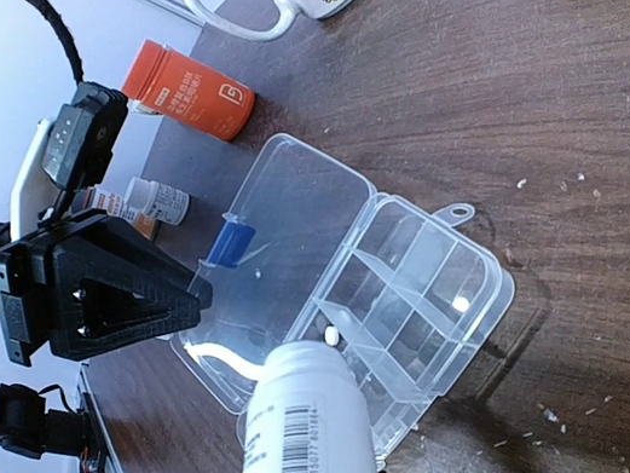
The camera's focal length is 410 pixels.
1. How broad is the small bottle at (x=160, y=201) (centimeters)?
3.2 cm
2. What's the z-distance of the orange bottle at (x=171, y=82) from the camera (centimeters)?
28.3 cm
